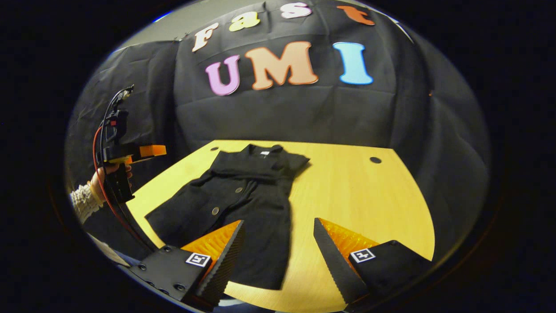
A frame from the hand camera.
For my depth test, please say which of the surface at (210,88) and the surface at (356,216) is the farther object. The surface at (210,88)
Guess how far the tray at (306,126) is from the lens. No tray in view
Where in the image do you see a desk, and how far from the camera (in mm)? (357,197), 346 millimeters
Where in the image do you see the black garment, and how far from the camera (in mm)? (246,206), 341 millimeters
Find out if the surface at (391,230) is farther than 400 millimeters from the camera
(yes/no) No
